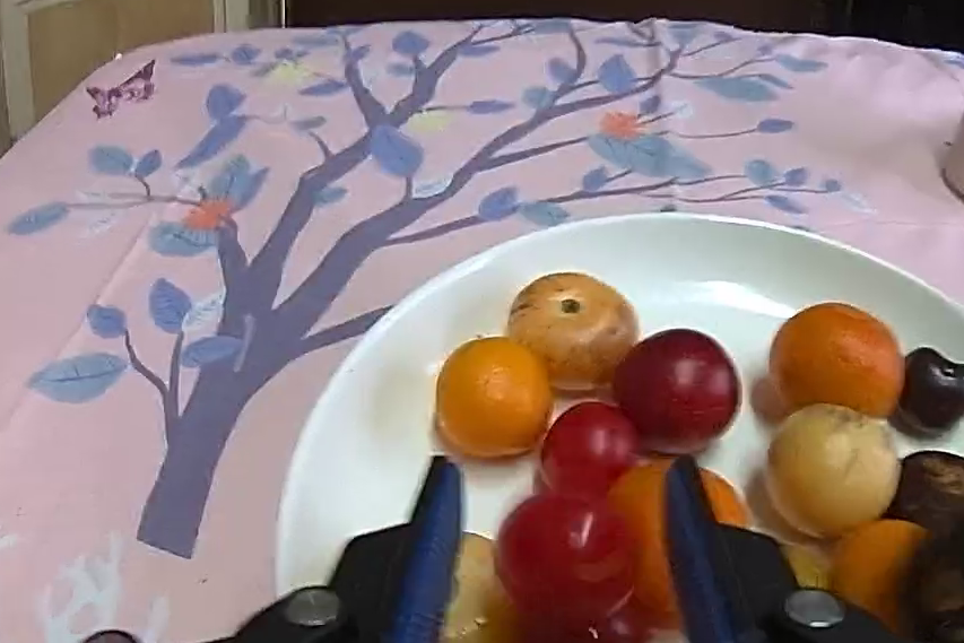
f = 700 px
Q: Which half of the photo should I crop off to keep the dark purple fruit near (938, 385), right or left?
A: Left.
Q: After img = np.fliplr(img), which side of the dark purple fruit near (938, 385) is the red tomato near (561, 549) on, right or left?
A: Right.
Q: Turn the image a quarter turn counterclockwise. Which of the red tomato near (561, 549) or the dark purple fruit near (938, 385) would then be further right?
A: The red tomato.
Q: Which is safer from a crop that removes the top part of the photo, the dark purple fruit near (938, 385) or the red tomato near (561, 549)?
A: The red tomato.
